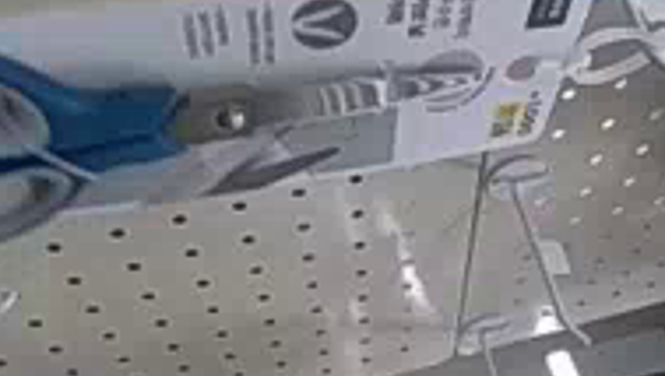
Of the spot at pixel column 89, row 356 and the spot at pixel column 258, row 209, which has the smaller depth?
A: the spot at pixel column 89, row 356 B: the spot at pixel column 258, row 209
B
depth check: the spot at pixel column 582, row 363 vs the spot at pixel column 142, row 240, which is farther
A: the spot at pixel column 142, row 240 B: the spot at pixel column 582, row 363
B
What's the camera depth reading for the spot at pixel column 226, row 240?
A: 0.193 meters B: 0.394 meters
B
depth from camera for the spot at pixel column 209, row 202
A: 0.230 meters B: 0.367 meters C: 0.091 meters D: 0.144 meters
B
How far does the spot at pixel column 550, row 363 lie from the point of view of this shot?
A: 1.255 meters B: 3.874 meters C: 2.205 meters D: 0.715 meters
B
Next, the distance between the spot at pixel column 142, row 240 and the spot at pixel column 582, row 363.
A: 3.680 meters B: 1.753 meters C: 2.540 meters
A
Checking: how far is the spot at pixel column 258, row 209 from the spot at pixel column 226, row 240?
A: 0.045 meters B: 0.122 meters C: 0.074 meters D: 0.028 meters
D
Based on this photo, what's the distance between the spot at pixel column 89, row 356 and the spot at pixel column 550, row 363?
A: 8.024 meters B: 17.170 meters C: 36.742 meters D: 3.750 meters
D
